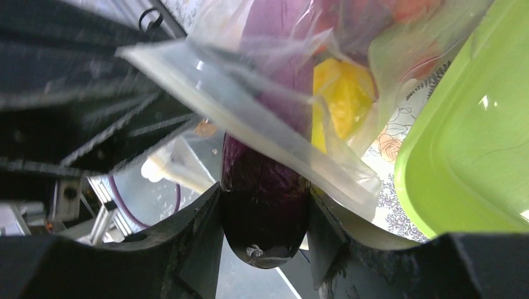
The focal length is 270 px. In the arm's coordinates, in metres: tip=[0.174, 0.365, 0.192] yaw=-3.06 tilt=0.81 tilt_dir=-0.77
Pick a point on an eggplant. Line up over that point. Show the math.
Eggplant: at (262, 233)
Spot straight below the gripper: (363, 128)
Error right in the picture ~ 0.021 m (as if seen from straight overhead; perspective puts the point's pixel left of the landing spot)
Error up in the picture ~ -0.006 m
Picture right, in the arm's axes = (cos(yaw), sin(yaw)) = (cos(-3.06), sin(-3.06)) = (-0.997, -0.082)
Picture up, in the arm's axes = (-sin(yaw), cos(yaw)) = (0.082, -0.997)
Move = error right * picture right + error up * picture up = 0.021 * (-0.997, -0.082) + (-0.006) * (0.082, -0.997) = (-0.021, 0.004) m
Target = tip + move = (0.174, 0.365) + (-0.021, 0.004) = (0.153, 0.369) m
Length of the move = sqrt((-0.021)**2 + 0.004**2) = 0.021 m
Already lined up (within 0.02 m)? 0.021 >= 0.02, so no
